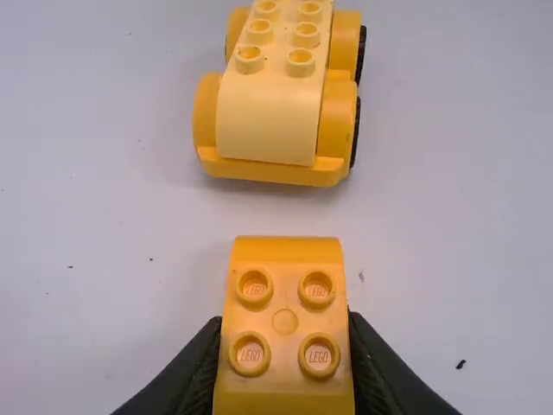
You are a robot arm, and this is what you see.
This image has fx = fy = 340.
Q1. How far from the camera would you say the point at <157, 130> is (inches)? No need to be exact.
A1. 6 inches

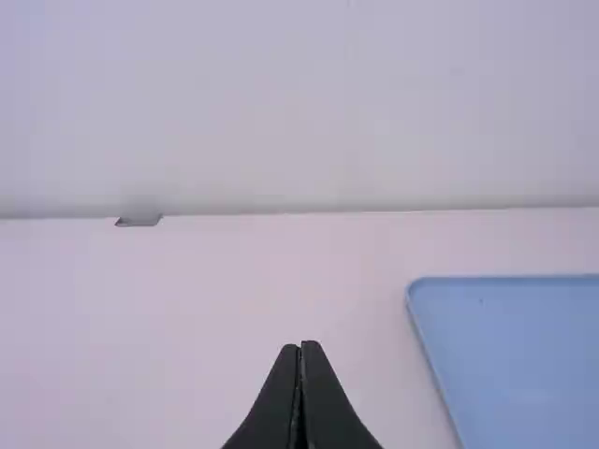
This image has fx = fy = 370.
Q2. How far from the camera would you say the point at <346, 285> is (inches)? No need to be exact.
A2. 17 inches

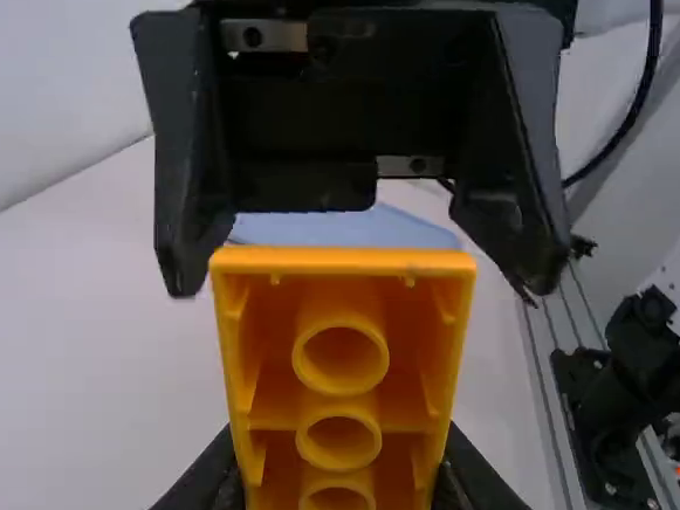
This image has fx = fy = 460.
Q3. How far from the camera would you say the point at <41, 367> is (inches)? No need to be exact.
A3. 15 inches

